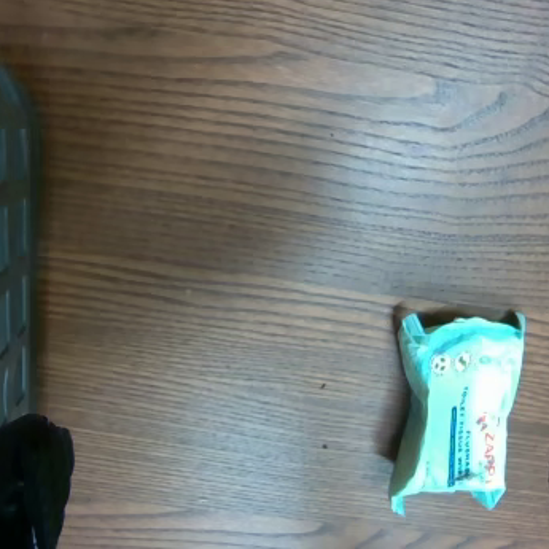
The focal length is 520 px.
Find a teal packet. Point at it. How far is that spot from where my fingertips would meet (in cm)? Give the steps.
Where the fingertips would meet: pixel (301, 446), depth ≈ 9.5 cm
Teal packet: pixel (460, 355), depth ≈ 28.6 cm
Ahead = object depth - fingertip depth = 28.6 - 9.5 = 19.1 cm
Right of the fingertips ≈ 8.6 cm
Down from the fingertips ≈ 1.7 cm
Total distance = √(ahead² + right² + down²) = √(19.1² + 8.6² + 1.7²) = 21.0 cm
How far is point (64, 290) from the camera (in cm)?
29.2
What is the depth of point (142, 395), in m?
0.31
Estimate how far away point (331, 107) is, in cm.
27.3
